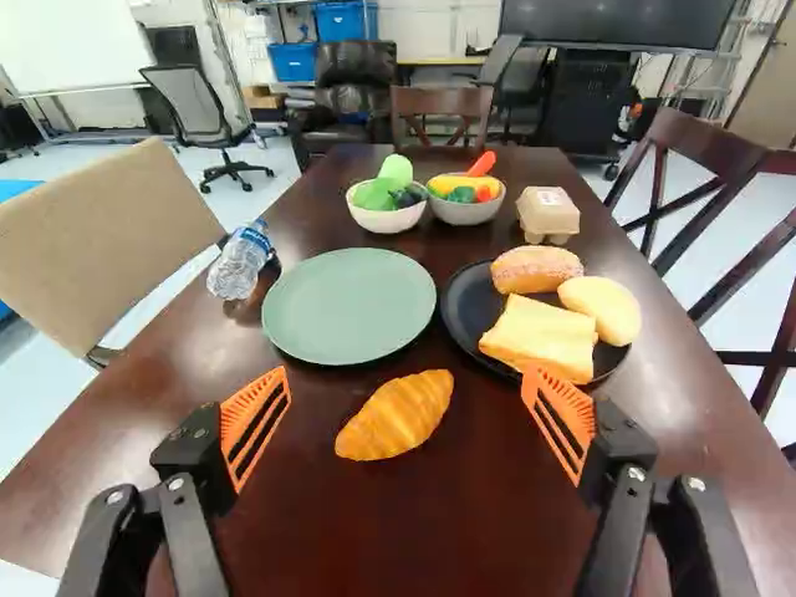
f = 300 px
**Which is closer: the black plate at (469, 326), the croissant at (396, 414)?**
the croissant

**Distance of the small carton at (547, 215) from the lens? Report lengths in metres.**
0.534 metres

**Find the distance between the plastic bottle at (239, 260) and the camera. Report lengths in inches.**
17.9 inches

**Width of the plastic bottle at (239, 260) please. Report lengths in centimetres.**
6.4 centimetres

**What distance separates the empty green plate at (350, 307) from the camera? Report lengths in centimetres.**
44.8 centimetres

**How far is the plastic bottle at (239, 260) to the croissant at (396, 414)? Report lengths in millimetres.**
347 millimetres

